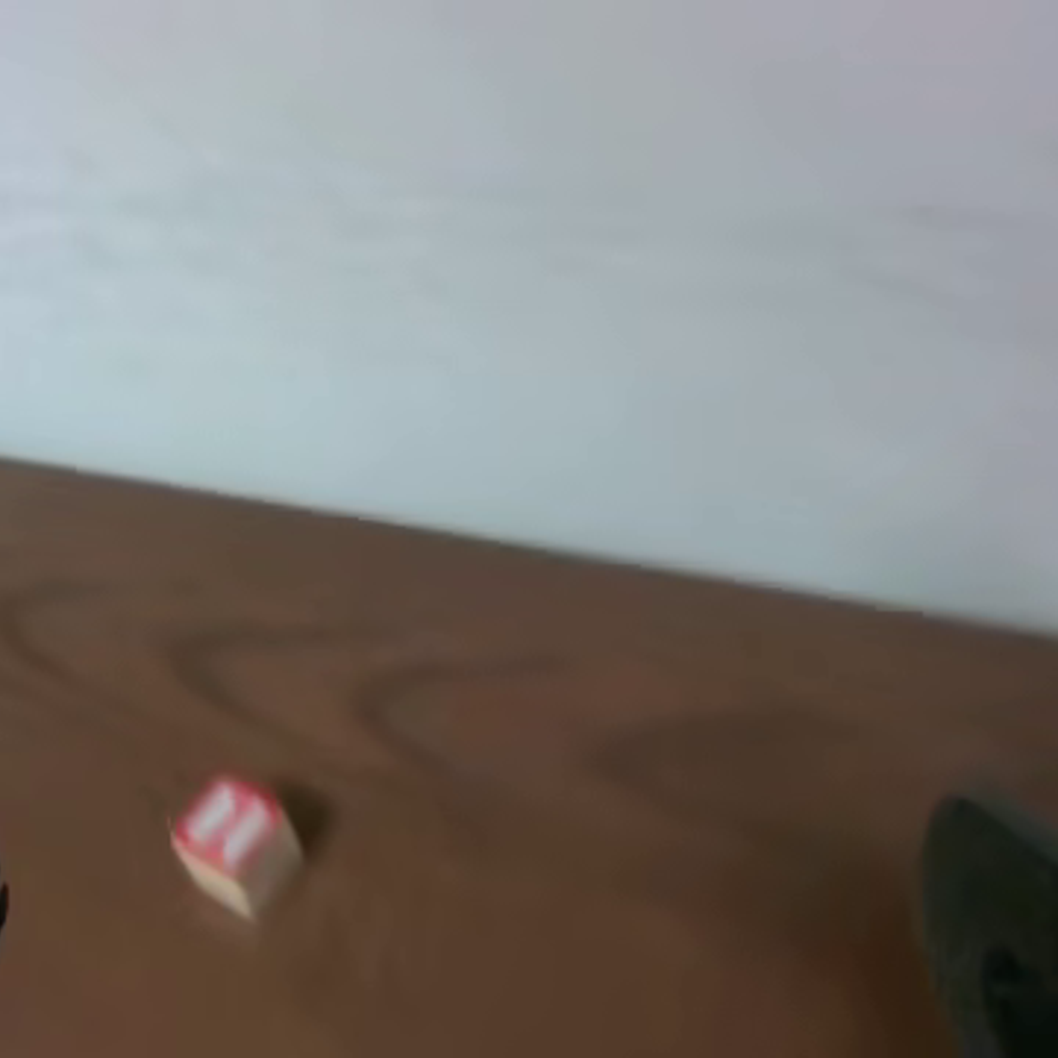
Looking at the picture, what's the actual width of the block at (x=233, y=836)?
Options: 4.4 centimeters | 1.1 centimeters | 2.2 centimeters
4.4 centimeters
For this image, determine the depth of the block at (x=233, y=836).
Options: 63.7 centimeters | 121.7 centimeters | 33.3 centimeters
33.3 centimeters
